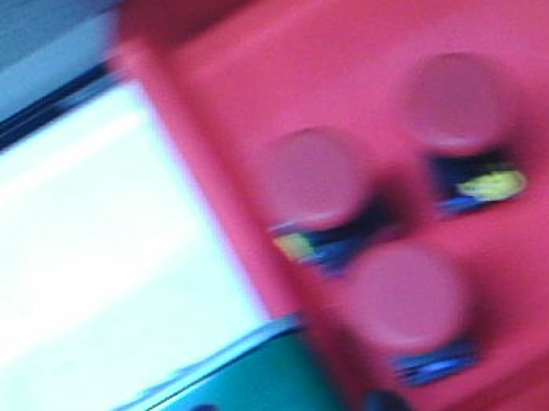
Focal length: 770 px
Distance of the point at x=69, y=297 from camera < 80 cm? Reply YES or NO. YES
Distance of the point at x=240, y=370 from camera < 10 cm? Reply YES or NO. NO
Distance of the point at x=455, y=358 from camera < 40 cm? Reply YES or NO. YES
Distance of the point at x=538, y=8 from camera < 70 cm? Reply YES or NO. YES
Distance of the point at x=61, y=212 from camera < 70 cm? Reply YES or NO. YES
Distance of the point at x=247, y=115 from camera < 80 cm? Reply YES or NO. YES
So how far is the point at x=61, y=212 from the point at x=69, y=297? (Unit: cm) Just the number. 4.3
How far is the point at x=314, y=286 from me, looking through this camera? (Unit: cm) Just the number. 32.5
